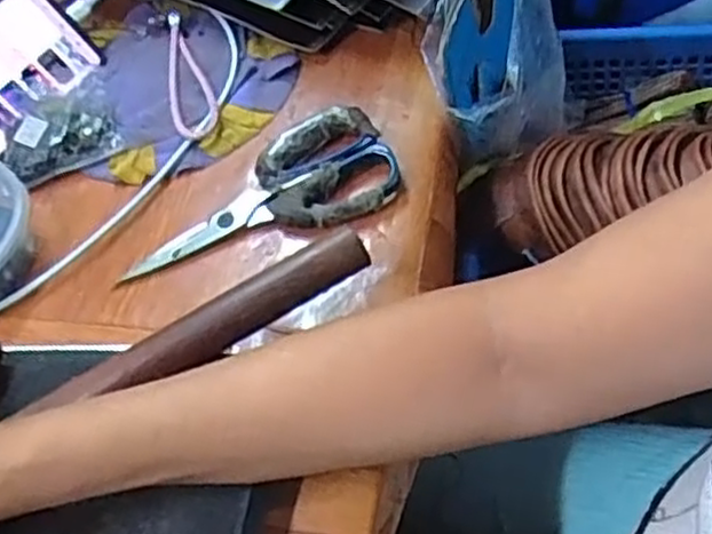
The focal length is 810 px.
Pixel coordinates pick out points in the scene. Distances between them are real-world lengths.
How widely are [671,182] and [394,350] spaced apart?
303mm

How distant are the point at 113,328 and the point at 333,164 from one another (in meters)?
0.162

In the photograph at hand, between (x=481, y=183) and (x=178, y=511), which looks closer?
(x=178, y=511)

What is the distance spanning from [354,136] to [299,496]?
0.775 feet

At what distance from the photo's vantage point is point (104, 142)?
57.5 cm

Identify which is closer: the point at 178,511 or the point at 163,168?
the point at 178,511

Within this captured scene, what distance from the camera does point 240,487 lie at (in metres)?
0.394

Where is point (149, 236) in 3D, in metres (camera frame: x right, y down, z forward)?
(-0.126, -0.021, 0.532)

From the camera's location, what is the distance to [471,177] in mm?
603

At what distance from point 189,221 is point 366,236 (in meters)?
0.115

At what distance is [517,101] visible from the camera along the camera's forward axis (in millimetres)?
521

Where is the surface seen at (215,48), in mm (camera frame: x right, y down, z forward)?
(-100, -162, 611)

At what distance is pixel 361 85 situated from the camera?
1.912ft

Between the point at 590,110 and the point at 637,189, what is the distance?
232mm

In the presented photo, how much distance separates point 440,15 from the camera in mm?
558

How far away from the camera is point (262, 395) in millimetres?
362

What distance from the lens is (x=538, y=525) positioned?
2.019 feet

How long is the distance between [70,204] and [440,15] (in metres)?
0.280

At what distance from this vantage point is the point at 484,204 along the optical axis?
0.598 m

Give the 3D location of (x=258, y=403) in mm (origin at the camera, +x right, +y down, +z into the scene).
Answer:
(-40, 58, 362)
